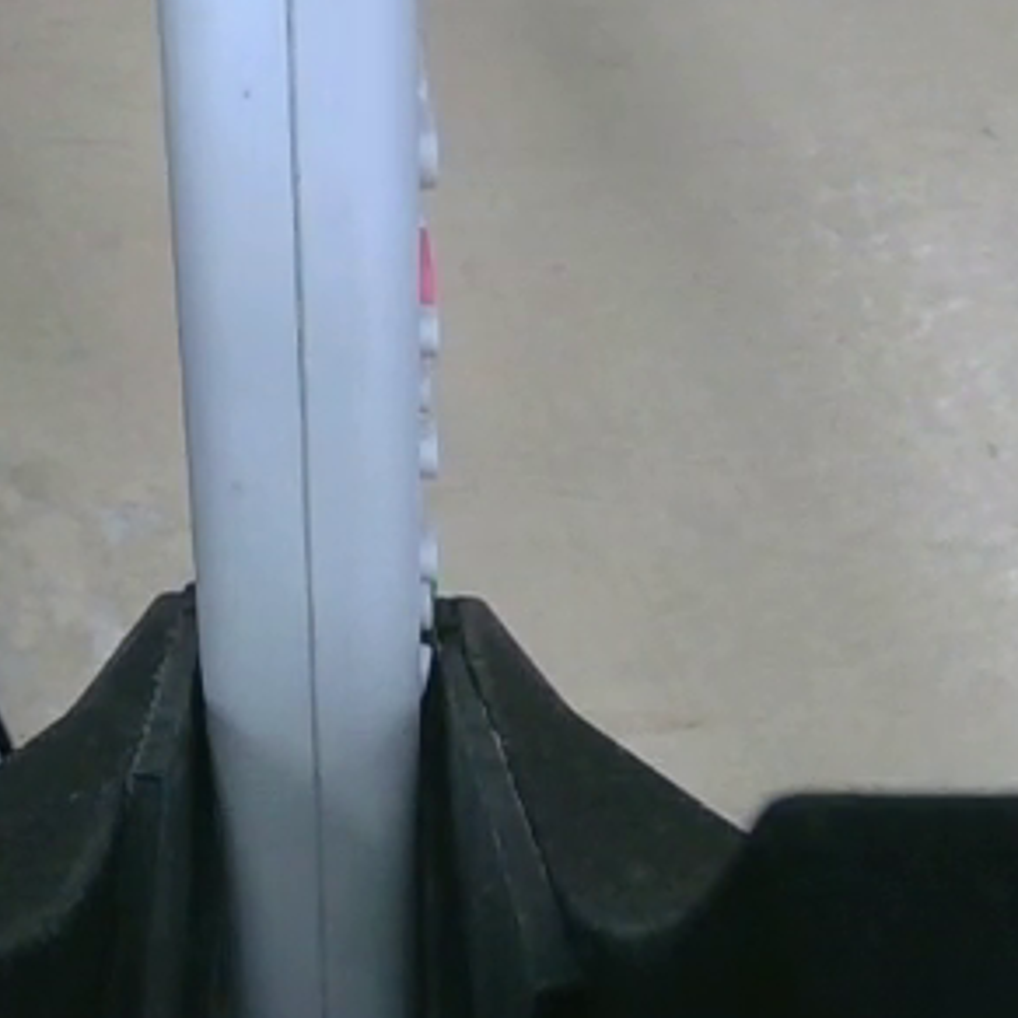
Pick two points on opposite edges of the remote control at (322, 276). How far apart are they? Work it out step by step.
Physical span: about 1.6 cm
Opposite edges: (175, 281), (413, 274)
Span in the image = sqrt((413 - 175)^2 + (281 - 274)^2) = 238 px
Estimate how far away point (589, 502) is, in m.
0.34
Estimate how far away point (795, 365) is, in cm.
34.0
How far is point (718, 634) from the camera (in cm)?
33.6
